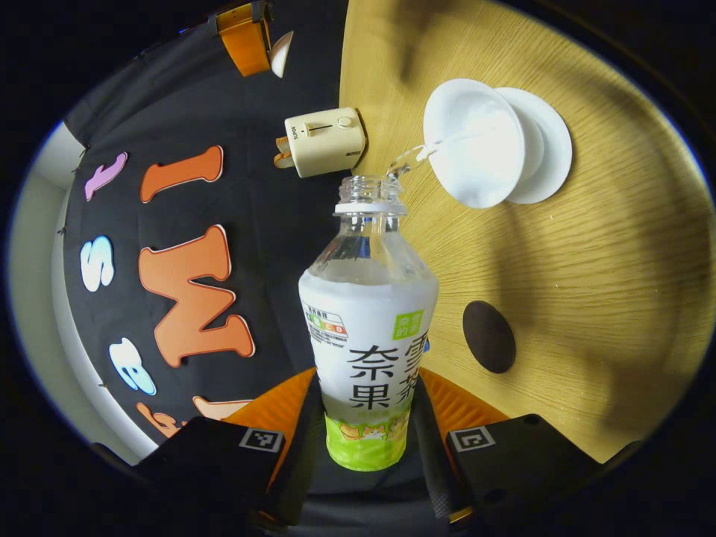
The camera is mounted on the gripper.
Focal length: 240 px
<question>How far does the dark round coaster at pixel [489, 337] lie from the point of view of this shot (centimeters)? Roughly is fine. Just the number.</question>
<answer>24</answer>
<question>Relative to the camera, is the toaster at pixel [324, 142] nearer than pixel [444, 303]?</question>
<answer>No.</answer>
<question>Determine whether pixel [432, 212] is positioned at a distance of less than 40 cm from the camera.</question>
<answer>Yes.</answer>
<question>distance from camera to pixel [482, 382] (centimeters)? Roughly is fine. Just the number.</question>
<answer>27</answer>
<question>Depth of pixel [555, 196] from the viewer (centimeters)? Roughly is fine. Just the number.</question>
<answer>12</answer>
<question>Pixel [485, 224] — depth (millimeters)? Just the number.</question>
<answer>208</answer>
